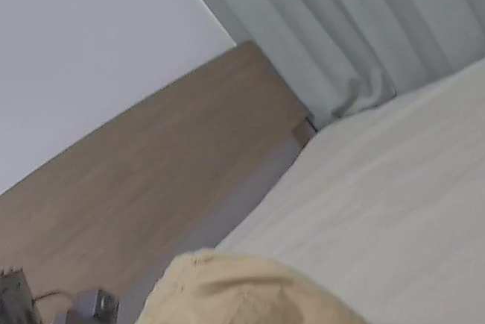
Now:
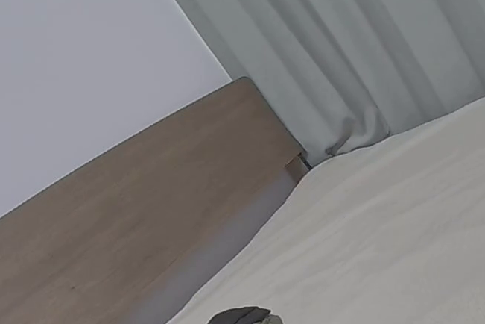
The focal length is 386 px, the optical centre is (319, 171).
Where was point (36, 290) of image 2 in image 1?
[47, 258]
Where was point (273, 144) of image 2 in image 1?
[280, 107]
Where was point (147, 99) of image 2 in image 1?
[152, 66]
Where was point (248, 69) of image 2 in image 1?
[253, 33]
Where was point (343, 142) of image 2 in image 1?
[350, 103]
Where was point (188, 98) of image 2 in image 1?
[192, 64]
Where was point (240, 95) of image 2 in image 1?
[245, 59]
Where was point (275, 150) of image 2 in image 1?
[281, 113]
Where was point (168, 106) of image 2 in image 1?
[173, 72]
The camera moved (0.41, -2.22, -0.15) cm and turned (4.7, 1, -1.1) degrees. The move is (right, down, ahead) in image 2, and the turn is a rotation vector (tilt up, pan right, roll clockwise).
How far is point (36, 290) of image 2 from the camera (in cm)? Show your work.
Same point in image 1: (47, 258)
Lens distortion: too large to triangulate
Depth ~ 80.7 cm
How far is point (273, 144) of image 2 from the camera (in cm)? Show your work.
Same point in image 1: (280, 107)
Lens distortion: small
Without the rotation = (280, 107) rotated by (-4.7, -1, 1.1) degrees = (275, 138)
Disparity in y = 138 - 144 = -6 px, too small to triangulate
Depth ~ 151.0 cm
